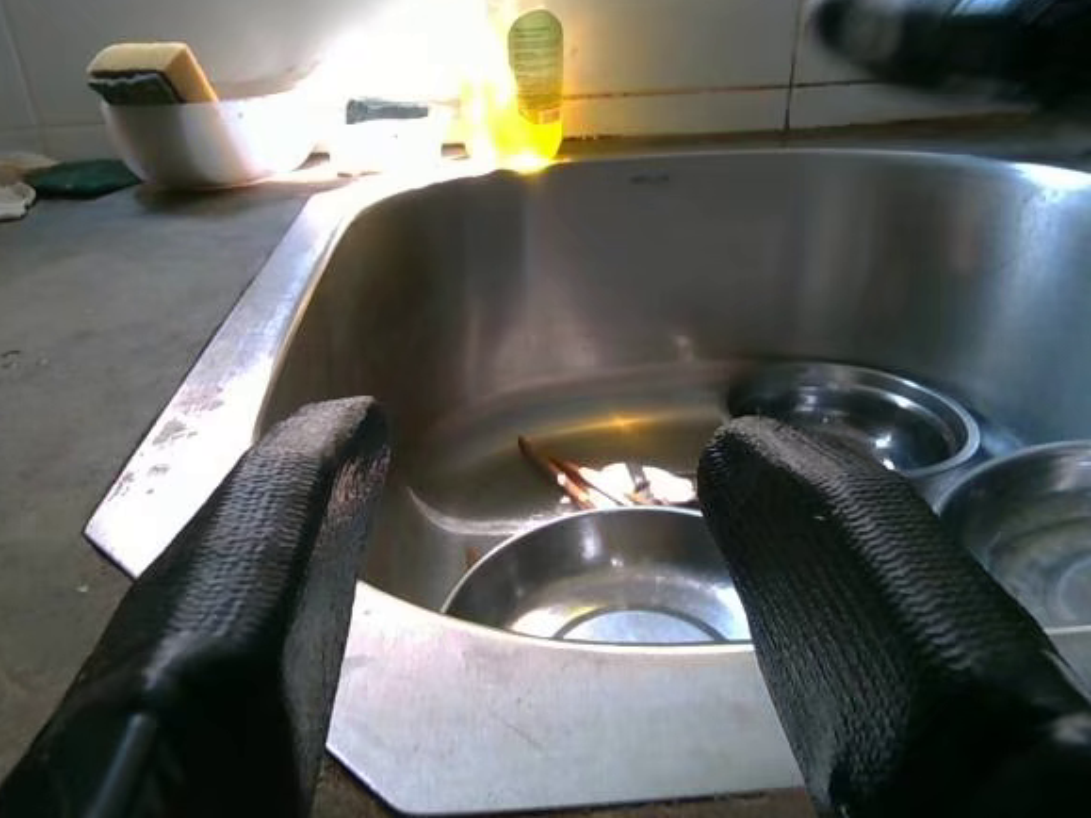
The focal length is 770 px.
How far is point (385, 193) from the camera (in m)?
0.478
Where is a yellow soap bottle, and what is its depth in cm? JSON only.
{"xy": [515, 36], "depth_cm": 50.2}
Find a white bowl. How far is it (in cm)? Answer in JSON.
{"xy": [230, 140], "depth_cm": 48.1}
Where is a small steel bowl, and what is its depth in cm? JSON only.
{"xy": [620, 573], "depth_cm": 42.1}
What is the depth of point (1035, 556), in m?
0.369
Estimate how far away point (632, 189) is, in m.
0.562
